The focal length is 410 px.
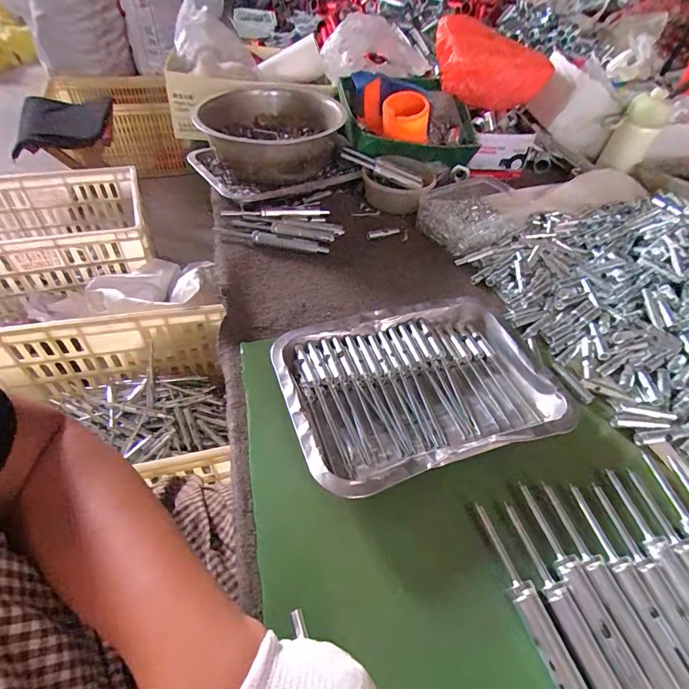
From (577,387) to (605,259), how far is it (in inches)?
9.38

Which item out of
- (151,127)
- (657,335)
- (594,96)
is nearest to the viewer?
(657,335)

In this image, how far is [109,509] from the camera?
0.257 m

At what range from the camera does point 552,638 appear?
27.0 cm

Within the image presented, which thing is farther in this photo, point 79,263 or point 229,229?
point 79,263

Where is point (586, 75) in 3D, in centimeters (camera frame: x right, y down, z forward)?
(41.0, -45.6, 68.9)

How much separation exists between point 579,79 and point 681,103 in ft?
0.647

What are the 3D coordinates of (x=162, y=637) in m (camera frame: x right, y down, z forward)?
(-0.091, 0.145, 0.202)

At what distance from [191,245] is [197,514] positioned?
1.247m

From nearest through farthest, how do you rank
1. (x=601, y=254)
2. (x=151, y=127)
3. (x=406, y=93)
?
1. (x=601, y=254)
2. (x=406, y=93)
3. (x=151, y=127)

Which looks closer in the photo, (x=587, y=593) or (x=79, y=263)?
(x=587, y=593)

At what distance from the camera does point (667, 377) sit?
422mm

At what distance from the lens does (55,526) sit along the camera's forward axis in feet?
0.813

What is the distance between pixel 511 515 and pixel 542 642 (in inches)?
3.23

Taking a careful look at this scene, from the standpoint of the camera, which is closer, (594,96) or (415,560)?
(415,560)

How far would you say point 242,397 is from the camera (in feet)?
1.306

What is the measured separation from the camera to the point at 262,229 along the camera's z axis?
0.569m

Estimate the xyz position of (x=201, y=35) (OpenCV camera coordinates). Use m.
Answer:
(-0.274, -0.592, 0.778)

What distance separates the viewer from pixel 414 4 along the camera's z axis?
1.052 m

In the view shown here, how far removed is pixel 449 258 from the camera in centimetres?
57.0

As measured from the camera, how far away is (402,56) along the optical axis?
2.358ft

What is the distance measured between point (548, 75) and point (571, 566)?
76.6 centimetres

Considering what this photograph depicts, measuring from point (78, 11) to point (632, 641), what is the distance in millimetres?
1853
